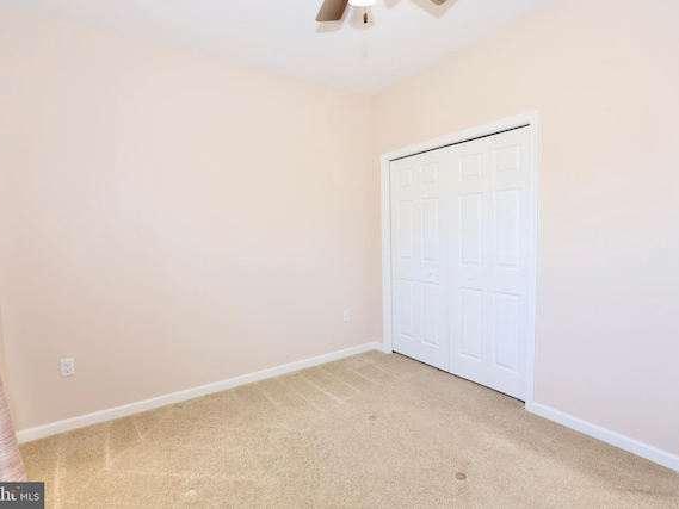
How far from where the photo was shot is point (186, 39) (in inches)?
99.1

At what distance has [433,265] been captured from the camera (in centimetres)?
316

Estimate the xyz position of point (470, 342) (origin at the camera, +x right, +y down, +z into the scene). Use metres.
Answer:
(1.10, 0.74, 2.88)

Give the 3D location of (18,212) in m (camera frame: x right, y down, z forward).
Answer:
(-2.00, -0.26, 2.19)

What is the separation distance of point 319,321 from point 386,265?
2.96ft

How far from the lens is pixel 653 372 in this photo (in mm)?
1854

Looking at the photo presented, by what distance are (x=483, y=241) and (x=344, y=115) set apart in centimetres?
186

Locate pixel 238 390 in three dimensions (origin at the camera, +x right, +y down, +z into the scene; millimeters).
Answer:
(-842, 1133, 2892)

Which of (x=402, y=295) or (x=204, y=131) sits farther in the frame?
(x=402, y=295)

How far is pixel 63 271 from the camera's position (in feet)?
7.63

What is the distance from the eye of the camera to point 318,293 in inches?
134

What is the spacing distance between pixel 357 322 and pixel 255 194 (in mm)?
1672

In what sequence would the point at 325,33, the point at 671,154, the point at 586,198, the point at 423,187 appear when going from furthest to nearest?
the point at 423,187 → the point at 325,33 → the point at 586,198 → the point at 671,154

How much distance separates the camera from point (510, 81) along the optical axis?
7.90 ft

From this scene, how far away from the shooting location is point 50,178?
7.42 ft

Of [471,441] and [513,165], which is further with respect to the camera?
[513,165]

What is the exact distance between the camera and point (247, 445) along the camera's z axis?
2.12 m

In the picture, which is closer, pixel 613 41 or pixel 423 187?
pixel 613 41

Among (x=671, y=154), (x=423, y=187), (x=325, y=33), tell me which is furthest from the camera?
(x=423, y=187)

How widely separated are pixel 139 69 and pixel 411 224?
8.28ft

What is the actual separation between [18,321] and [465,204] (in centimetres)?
323

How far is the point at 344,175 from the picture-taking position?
11.5 feet

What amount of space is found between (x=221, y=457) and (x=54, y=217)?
1.86m
